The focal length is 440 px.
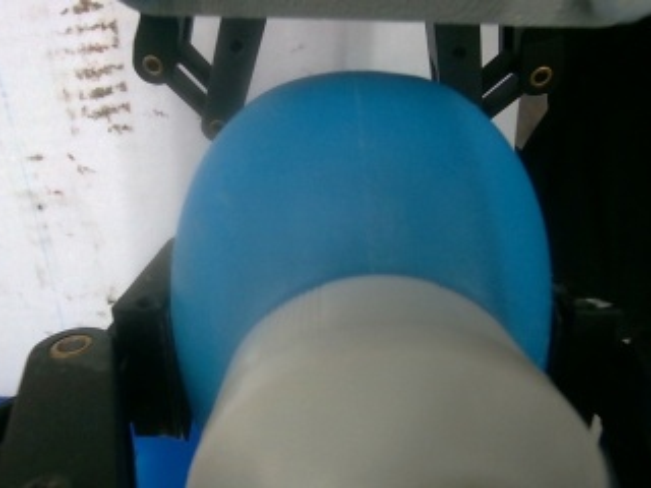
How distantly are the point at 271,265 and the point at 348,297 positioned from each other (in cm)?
1.7

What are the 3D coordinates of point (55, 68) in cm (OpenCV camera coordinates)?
(-15.7, -10.2, 24.7)

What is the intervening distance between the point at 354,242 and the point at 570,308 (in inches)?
1.93

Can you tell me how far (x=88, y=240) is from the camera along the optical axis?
0.281 m

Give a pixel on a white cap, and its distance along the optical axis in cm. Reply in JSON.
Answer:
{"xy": [399, 397], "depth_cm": 5.3}

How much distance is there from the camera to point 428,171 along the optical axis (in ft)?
0.265

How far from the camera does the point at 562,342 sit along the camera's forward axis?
0.092 meters

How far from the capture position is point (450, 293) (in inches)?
2.80

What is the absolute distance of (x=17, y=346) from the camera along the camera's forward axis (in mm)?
309

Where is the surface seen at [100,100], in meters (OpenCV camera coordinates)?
(-0.132, -0.085, 0.252)

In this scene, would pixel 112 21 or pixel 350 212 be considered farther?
pixel 112 21

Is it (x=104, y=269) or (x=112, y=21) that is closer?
(x=112, y=21)

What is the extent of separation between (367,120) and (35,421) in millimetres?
74

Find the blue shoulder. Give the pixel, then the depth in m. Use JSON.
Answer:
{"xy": [359, 226], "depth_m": 0.077}

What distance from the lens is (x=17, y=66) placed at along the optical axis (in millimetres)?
246

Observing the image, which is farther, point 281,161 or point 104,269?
point 104,269

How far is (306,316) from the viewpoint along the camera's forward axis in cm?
6.7

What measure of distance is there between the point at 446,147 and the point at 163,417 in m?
0.080

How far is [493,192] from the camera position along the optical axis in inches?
3.25
